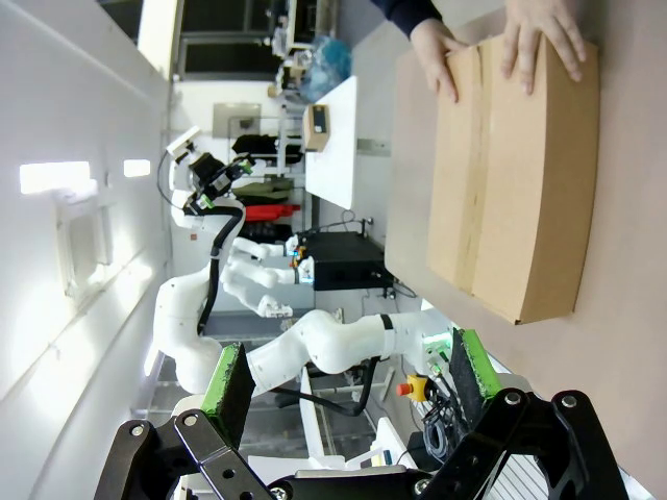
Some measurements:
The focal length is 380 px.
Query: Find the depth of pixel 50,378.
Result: 6.3ft
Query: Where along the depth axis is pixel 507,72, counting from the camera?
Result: 1.3ft
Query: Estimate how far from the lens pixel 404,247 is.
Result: 3.1ft
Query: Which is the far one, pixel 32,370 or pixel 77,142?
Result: pixel 77,142
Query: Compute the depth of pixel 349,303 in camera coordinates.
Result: 13.2ft
